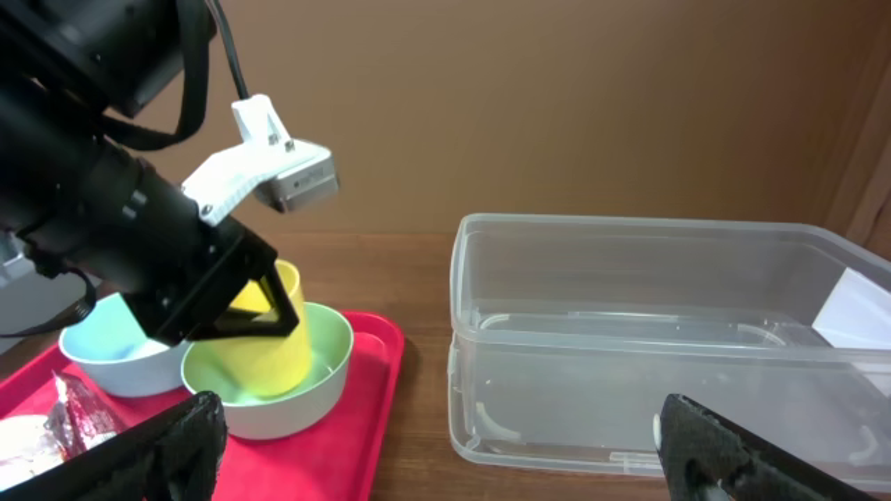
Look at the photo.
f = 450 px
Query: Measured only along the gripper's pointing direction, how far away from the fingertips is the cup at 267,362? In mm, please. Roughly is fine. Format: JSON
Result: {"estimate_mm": 175}
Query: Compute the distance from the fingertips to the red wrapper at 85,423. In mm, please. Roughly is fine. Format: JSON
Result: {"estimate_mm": 310}
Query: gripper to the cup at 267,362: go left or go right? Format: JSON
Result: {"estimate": "left"}
